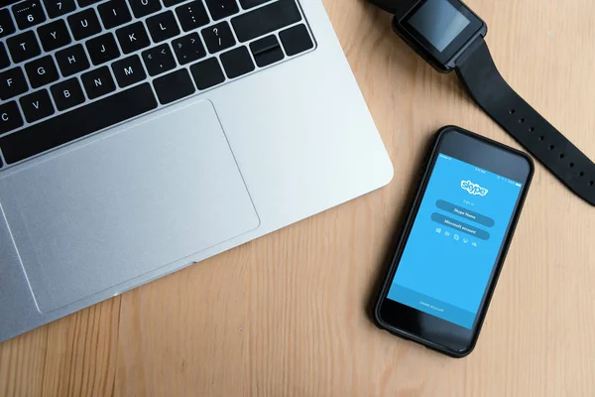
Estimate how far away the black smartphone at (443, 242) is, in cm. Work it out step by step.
Edge pixels: (490, 138), (414, 342)
True span parallel to the image plane ~ 19.4 cm
Apparent span = sqrt((490 - 414)**2 + (342 - 138)**2) = 218 px
Focal length ~ 550 px
Depth = focal length * true span / apparent span = 550 * 19.4 / 218 = 48.9 cm
